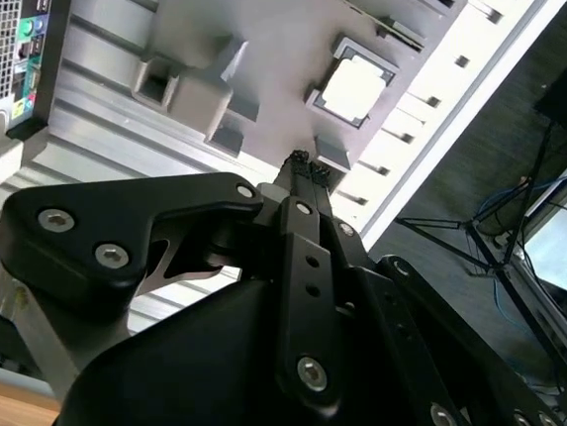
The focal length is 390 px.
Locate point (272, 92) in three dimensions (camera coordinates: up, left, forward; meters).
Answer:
(0.107, 0.010, 0.349)

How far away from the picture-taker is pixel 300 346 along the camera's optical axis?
2.69 inches

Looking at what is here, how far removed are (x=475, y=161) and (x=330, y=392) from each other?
1407 mm

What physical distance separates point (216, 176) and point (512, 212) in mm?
1448

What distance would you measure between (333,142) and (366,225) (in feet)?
0.360

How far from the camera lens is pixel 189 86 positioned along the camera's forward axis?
209 mm

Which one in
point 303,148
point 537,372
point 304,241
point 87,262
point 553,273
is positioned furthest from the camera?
point 537,372

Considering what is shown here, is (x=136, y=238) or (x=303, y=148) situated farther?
(x=303, y=148)

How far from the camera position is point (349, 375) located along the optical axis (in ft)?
0.248

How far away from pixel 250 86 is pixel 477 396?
0.308 metres

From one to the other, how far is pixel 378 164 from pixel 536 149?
1.146 meters

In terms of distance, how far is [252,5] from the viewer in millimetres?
311

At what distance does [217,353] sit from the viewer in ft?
0.218

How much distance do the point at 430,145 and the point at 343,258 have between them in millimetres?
311

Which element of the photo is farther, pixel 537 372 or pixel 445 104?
pixel 537 372

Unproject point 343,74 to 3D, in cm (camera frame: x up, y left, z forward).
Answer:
(11.4, -5.0, 32.4)

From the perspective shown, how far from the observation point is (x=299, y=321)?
0.241 ft

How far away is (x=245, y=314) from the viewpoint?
0.254 ft

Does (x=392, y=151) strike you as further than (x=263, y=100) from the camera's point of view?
Yes

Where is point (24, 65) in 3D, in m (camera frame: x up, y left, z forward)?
(0.117, 0.207, 0.302)

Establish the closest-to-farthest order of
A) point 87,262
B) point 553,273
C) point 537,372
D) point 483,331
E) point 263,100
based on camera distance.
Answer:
point 87,262 < point 263,100 < point 553,273 < point 483,331 < point 537,372

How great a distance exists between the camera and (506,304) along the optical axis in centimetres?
162.7

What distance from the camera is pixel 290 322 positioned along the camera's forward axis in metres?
0.072
